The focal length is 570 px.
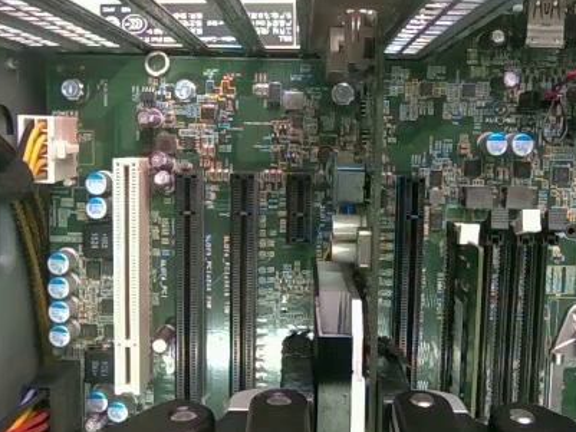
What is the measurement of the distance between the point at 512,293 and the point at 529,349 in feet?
0.076

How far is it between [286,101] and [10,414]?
143 millimetres

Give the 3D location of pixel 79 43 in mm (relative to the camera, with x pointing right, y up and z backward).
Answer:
(-69, 57, -187)

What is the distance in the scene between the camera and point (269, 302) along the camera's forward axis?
218mm

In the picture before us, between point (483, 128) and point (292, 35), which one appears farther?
point (483, 128)

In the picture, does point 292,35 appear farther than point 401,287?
No

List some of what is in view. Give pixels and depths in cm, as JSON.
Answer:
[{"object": "gpu", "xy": [338, 404], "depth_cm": 12.9}, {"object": "green motherboard", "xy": [216, 147], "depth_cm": 21.1}]

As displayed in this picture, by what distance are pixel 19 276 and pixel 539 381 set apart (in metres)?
0.200

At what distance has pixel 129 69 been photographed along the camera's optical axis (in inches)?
8.22

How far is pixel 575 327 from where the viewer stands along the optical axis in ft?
0.704

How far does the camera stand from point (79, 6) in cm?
13.8

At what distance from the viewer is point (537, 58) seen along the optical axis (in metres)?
0.201

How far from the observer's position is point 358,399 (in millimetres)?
128

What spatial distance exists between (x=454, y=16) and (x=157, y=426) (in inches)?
4.29

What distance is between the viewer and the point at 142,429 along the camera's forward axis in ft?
0.320

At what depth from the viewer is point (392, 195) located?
0.209 metres

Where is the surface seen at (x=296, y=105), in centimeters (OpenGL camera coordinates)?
(0.3, 4.1, -20.7)

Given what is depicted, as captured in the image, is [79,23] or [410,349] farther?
[410,349]
